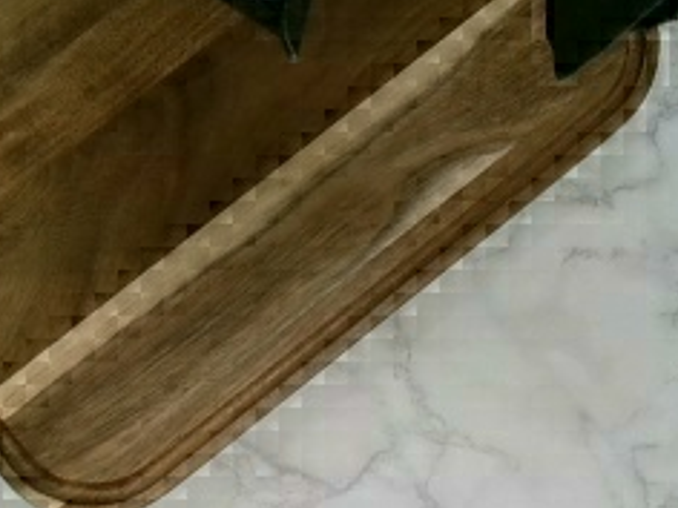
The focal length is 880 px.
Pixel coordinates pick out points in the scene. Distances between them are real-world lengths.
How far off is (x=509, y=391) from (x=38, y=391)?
0.226 metres

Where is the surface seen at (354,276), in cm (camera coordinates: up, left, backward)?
(-1.1, -0.7, -43.0)

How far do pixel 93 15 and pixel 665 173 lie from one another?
0.971ft

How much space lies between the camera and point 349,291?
42.9 cm

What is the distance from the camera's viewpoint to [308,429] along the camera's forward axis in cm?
43.3

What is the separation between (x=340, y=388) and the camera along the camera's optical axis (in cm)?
43.6

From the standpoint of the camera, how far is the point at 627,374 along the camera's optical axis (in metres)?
0.442

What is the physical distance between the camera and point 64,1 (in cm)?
43.8

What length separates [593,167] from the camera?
0.453 metres

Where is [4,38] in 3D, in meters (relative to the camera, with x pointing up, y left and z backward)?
(0.110, 0.170, -0.435)

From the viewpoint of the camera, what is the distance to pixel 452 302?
0.443 m

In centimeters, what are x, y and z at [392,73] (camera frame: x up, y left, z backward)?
(8.9, -2.6, -43.4)

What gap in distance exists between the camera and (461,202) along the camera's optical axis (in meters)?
0.435

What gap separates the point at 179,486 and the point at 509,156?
8.87 inches

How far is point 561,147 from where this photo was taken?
43.9 cm

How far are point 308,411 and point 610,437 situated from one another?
142 millimetres

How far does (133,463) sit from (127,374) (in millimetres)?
41

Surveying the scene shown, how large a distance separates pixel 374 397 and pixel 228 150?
14.0cm
